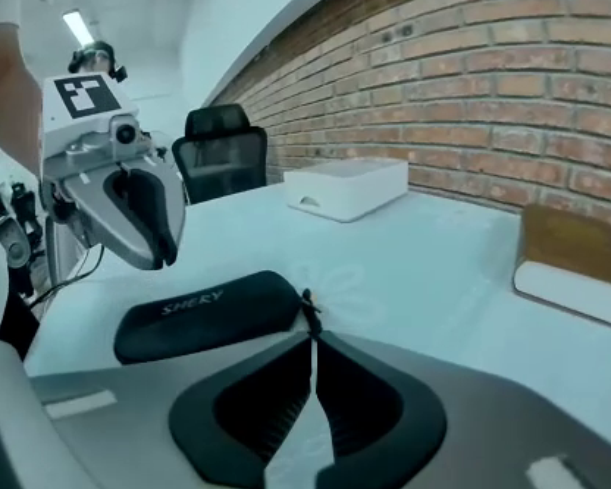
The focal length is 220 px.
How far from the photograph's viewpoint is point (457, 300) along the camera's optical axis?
0.693 feet

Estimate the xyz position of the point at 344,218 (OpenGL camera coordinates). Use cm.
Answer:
(7.4, 5.0, -41.5)

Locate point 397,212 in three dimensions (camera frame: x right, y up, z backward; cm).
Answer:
(19.2, 6.6, -44.0)

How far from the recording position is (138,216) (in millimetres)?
170

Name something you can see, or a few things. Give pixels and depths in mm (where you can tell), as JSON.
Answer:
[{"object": "black office chair", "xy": [222, 160], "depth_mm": 1117}, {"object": "case", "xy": [206, 316], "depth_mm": 177}, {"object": "brown book", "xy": [583, 260]}]

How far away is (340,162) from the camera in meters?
0.603

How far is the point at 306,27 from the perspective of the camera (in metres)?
0.681

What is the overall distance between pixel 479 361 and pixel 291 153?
3.768ft

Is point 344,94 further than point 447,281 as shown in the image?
Yes

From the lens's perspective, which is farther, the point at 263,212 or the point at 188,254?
the point at 263,212

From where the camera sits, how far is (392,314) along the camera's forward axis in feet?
0.700

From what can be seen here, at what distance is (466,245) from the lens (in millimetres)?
295

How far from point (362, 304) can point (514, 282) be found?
17.8 centimetres

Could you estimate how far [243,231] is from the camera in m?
0.451

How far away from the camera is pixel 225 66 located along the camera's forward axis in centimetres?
117.9

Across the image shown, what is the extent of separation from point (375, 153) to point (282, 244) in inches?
19.75

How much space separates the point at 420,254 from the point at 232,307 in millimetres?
257

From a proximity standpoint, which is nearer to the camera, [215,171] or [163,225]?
[163,225]
